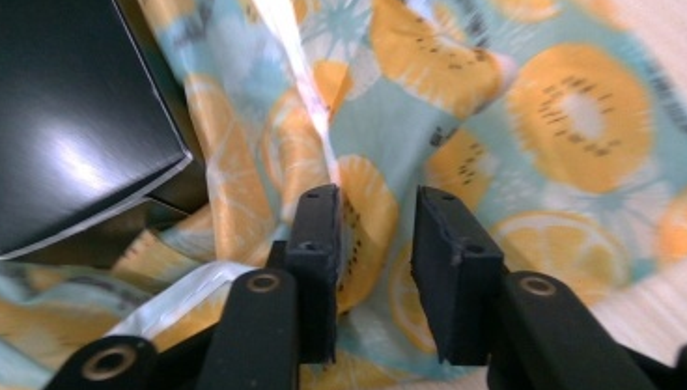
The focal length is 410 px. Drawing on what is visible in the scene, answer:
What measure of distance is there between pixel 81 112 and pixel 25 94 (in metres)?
0.015

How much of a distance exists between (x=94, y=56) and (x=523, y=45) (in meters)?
0.128

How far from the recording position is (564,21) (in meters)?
0.137

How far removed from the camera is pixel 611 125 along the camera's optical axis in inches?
5.20

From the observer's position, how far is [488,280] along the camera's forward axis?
72 millimetres

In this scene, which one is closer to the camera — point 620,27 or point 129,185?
point 129,185

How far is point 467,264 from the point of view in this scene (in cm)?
7.1

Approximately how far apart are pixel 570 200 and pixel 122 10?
13.9 cm

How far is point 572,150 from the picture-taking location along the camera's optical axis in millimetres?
130

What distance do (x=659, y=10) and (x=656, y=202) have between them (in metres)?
0.076

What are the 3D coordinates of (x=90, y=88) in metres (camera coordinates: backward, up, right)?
(-0.094, 0.025, -0.060)

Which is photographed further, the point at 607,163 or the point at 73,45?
the point at 607,163

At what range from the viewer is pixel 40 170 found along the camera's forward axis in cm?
9.0

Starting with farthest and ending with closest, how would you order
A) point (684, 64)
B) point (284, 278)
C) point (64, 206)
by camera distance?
point (684, 64) > point (64, 206) > point (284, 278)

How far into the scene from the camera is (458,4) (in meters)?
0.141

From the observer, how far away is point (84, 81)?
0.094 metres

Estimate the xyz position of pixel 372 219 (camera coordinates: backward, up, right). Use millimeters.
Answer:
(-95, -6, 7)

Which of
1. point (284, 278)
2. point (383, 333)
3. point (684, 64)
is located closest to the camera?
point (284, 278)

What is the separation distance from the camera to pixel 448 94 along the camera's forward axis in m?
0.095

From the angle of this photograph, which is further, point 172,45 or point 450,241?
point 172,45

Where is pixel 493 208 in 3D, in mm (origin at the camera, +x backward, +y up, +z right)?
(-135, -4, 50)

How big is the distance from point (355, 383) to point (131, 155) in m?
0.089

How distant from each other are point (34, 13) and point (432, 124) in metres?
0.101
